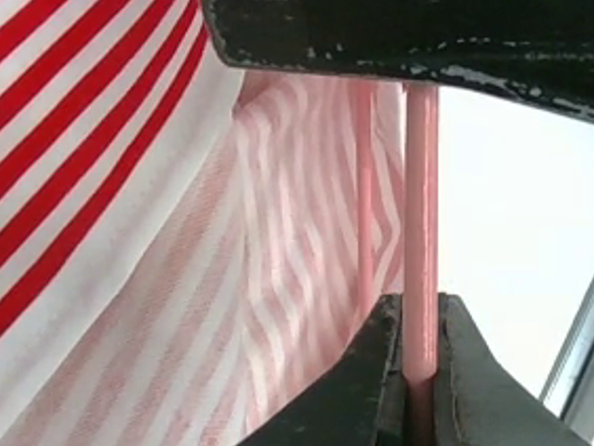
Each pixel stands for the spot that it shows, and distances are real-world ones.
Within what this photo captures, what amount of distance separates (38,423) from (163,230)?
0.156 ft

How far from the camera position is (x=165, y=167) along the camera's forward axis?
7.43 inches

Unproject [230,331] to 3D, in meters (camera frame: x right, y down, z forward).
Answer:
(-0.015, 0.026, 0.199)

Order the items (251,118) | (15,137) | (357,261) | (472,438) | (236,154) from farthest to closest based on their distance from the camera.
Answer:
1. (357,261)
2. (251,118)
3. (236,154)
4. (15,137)
5. (472,438)

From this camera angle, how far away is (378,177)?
0.270m

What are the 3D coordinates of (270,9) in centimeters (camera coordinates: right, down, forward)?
(-0.3, -2.3, 8.8)

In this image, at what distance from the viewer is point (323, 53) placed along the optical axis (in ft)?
0.302

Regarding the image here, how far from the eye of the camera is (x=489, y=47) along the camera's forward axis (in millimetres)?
86

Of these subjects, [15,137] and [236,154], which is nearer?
[15,137]

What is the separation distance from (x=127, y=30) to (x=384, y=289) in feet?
0.388

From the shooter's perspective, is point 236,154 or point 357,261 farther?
point 357,261

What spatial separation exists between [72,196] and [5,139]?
0.057 feet

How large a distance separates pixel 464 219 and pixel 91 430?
0.514 ft

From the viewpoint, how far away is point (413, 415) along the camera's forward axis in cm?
10.0

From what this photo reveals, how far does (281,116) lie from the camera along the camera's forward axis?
0.805ft

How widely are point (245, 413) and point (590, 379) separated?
160 mm

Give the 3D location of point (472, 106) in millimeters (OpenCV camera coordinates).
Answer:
(65, -43, 299)

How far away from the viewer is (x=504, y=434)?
83 millimetres

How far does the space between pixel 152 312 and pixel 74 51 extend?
5.9 centimetres

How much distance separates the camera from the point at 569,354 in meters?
0.303

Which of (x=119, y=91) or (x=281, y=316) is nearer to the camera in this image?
(x=119, y=91)

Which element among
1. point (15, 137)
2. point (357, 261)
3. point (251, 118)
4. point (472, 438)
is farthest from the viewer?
point (357, 261)

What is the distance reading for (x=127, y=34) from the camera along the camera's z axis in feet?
0.629
